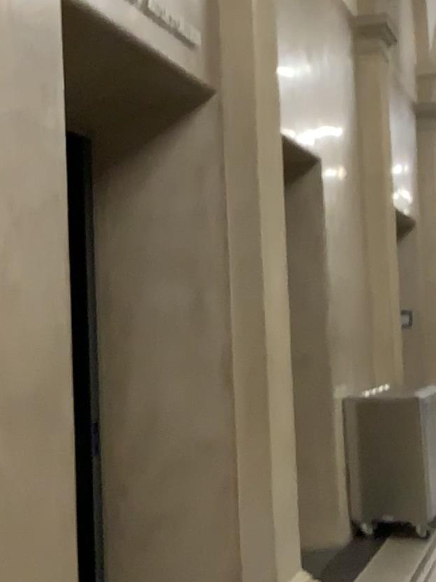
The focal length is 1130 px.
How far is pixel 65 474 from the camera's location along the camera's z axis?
12.3ft

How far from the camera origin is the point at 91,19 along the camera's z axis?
4.19 metres

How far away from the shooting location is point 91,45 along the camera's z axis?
445cm

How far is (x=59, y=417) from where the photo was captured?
12.3 feet

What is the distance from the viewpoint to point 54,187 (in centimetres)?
375
